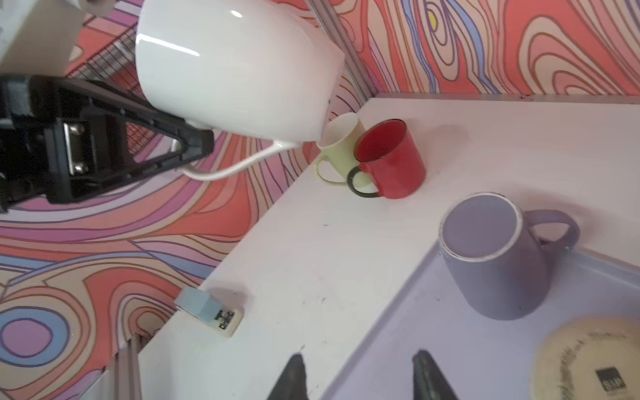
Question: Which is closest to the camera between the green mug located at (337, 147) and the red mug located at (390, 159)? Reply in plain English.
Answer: Depth-wise, of the green mug located at (337, 147) and the red mug located at (390, 159), the nearer is the red mug.

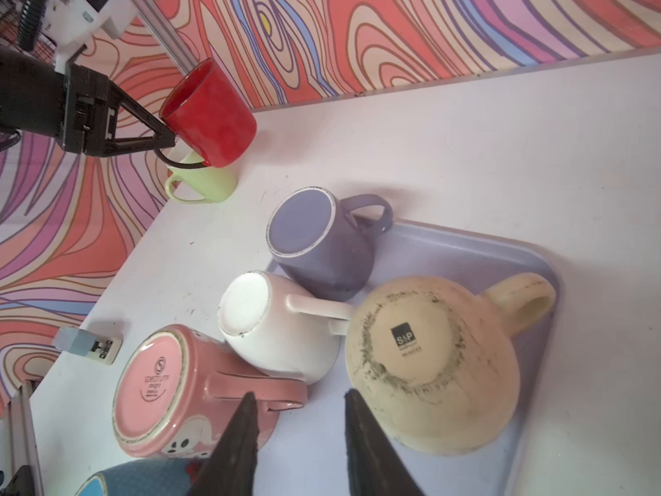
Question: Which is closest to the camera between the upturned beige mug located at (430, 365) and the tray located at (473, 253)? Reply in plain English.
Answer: Depth-wise, of the upturned beige mug located at (430, 365) and the tray located at (473, 253), the nearer is the upturned beige mug.

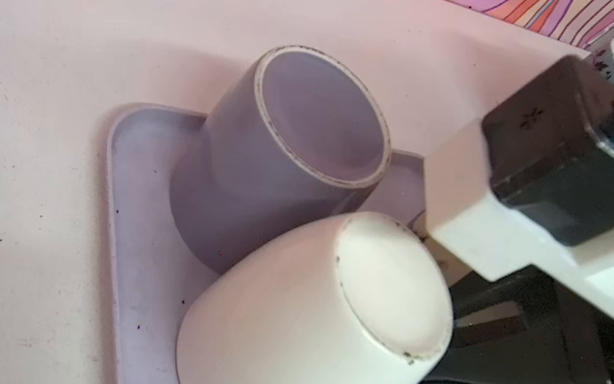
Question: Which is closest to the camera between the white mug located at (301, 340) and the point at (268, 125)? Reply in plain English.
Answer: Depth-wise, of the white mug located at (301, 340) and the point at (268, 125), the nearer is the white mug located at (301, 340).

